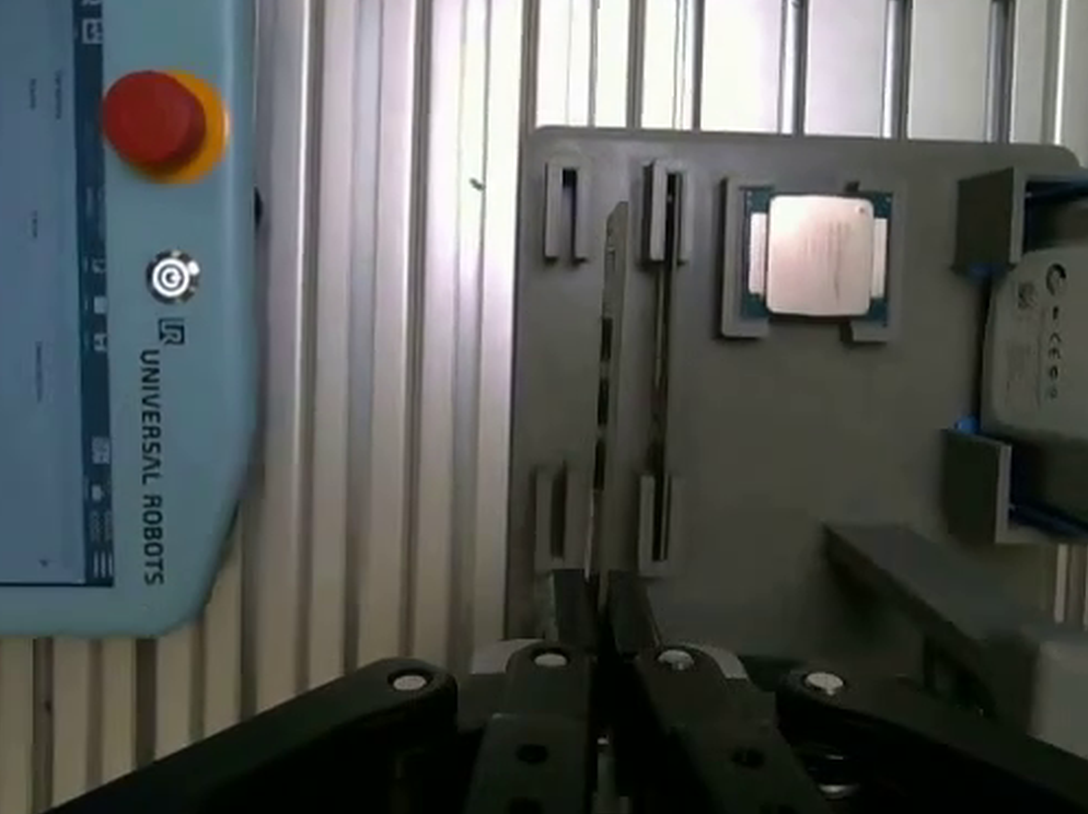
Looking at the round red button at (156, 121), how wide is it?
[a] 1.8 in
[b] 1.1 in
Answer:
b
From this photo, how wide is the square silver processor chip at (826, 246)?
[a] 1.1 in
[b] 1.7 in
Answer:
b
Compare the depth of the grey plastic holder plate at (806, 423) and the round red button at (156, 121); which is closer to the camera?
[a] the round red button
[b] the grey plastic holder plate
Answer:
a
